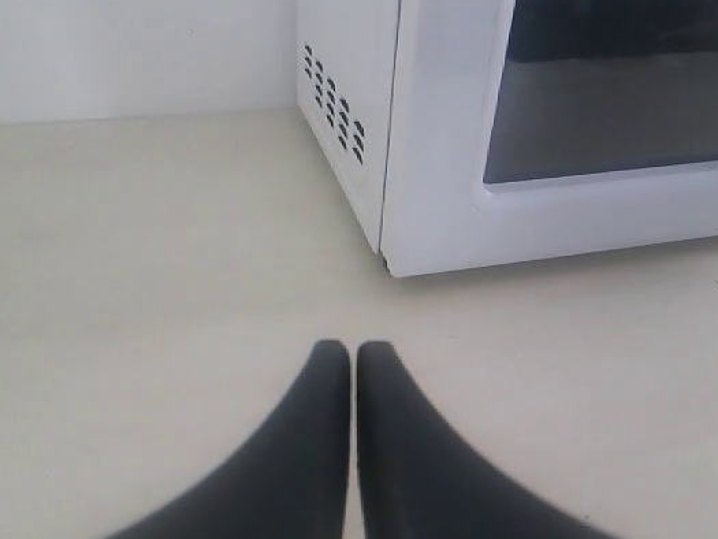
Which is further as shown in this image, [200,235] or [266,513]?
[200,235]

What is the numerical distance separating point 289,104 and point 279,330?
329mm

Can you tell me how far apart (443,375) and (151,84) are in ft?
1.33

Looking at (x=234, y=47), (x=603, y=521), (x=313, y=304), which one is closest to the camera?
(x=603, y=521)

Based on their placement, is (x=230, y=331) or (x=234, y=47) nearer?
(x=230, y=331)

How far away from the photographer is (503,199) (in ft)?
1.35

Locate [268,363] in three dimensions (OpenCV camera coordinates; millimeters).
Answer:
(-51, 53, 385)

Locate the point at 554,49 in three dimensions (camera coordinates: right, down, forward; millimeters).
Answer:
(107, -120, 365)

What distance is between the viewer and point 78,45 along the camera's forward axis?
1.904ft

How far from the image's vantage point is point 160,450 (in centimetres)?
33.4

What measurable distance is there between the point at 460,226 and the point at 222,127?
0.31m

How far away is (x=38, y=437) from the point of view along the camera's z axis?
33.8cm

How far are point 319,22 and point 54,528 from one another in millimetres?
388

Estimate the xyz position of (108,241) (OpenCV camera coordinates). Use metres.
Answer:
(-0.176, -0.020, 0.476)

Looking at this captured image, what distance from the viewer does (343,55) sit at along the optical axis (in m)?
0.46

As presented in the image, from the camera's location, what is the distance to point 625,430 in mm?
355

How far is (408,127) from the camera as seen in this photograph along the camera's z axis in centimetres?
36.1

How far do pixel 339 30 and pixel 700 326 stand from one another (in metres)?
0.31

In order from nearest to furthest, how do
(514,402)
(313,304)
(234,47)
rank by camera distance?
1. (514,402)
2. (313,304)
3. (234,47)

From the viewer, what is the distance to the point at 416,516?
6.3 cm

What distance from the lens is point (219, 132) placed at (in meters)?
0.63

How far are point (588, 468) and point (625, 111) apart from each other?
8.36 inches

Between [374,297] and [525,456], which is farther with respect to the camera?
[374,297]
